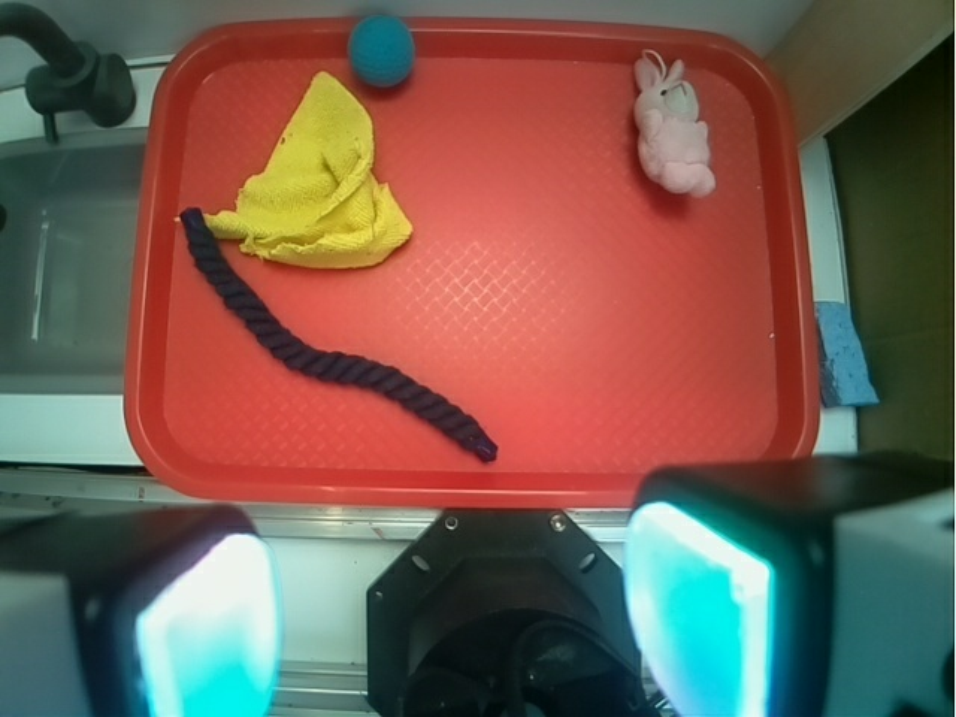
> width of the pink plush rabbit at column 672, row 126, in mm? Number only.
38
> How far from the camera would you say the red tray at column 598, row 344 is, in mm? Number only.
291
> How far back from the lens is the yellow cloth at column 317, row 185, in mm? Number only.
282
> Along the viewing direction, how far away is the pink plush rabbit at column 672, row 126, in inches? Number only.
10.8
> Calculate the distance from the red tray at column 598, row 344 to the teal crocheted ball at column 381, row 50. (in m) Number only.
0.213
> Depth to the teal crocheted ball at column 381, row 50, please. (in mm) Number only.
278
